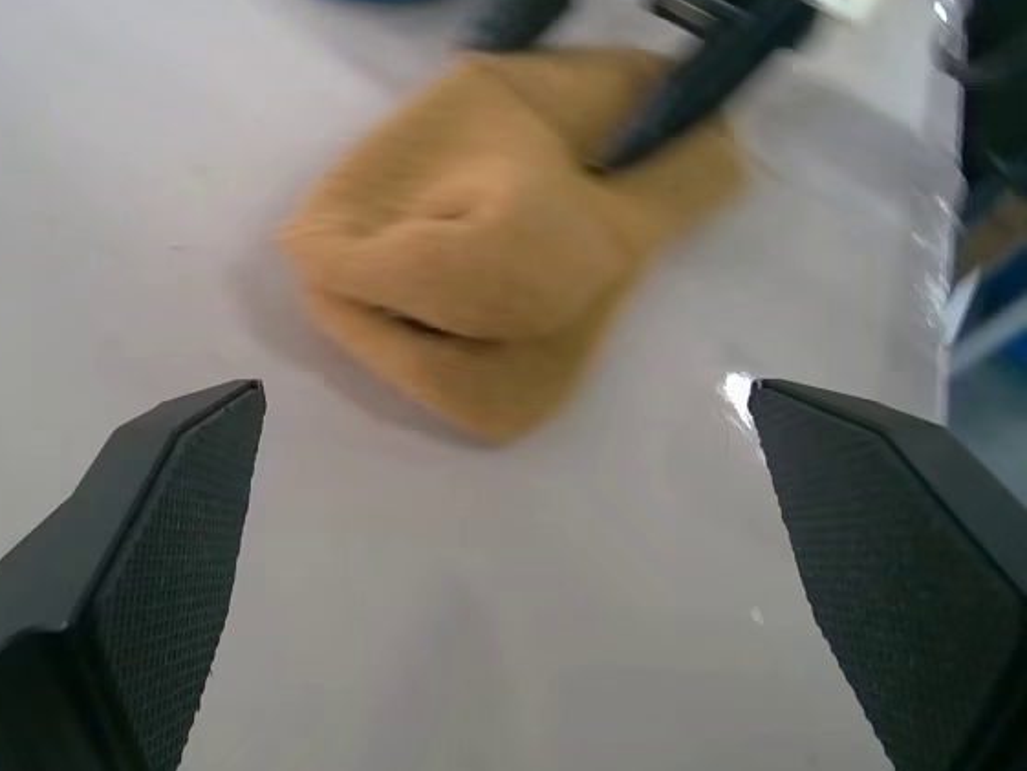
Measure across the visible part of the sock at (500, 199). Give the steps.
Physical size ~ 7.6 cm
Opposite edges: (395, 110), (619, 301)
Size in pixels = sqrt((619 - 395)**2 + (301 - 110)**2) = 294 px
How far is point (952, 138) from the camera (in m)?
0.347
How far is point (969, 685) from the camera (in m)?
0.061
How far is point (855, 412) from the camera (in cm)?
8.1
